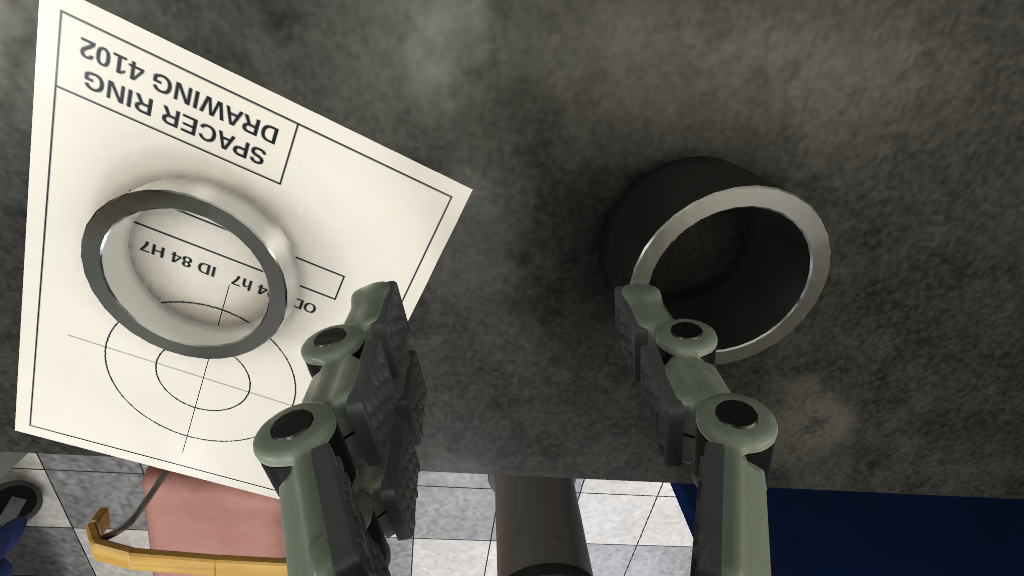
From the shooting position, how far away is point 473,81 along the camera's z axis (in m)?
0.234

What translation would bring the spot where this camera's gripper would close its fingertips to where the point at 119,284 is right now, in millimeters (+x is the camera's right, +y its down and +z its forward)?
(-220, -17, 114)

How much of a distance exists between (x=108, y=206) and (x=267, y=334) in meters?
0.098

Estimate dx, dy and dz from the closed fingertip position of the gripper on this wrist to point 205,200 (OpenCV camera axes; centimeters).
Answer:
(-15.5, -5.9, 8.8)

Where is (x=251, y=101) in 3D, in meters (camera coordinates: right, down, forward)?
(-0.130, -0.093, 0.232)

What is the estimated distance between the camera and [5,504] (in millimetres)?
1455

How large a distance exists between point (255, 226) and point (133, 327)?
3.91 inches

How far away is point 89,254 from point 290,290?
0.324ft

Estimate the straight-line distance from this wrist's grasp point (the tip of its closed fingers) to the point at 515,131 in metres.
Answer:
0.142

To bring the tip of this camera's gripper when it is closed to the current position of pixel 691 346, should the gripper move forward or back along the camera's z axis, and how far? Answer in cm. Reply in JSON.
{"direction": "back", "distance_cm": 3.1}

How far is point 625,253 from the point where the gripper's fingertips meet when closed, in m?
0.112

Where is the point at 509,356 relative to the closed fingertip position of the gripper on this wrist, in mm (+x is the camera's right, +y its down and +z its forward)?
(-3, 31, 171)

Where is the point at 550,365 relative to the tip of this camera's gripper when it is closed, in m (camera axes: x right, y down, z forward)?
(0.026, 0.038, 0.177)

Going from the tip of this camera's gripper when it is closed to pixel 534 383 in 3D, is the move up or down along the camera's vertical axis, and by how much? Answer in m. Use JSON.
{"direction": "down", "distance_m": 0.052}

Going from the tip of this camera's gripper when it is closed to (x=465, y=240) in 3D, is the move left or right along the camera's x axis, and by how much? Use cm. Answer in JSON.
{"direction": "left", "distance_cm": 2.8}

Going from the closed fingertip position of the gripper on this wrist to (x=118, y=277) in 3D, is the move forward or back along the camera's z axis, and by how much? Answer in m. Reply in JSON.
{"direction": "forward", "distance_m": 0.114}

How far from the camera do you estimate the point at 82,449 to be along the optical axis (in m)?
0.335

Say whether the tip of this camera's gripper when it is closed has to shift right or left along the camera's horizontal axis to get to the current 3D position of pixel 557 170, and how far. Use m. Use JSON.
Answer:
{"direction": "right", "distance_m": 0.024}

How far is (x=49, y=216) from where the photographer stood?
0.254 meters

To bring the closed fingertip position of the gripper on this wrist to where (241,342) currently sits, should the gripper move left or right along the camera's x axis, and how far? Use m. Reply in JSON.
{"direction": "left", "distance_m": 0.160}
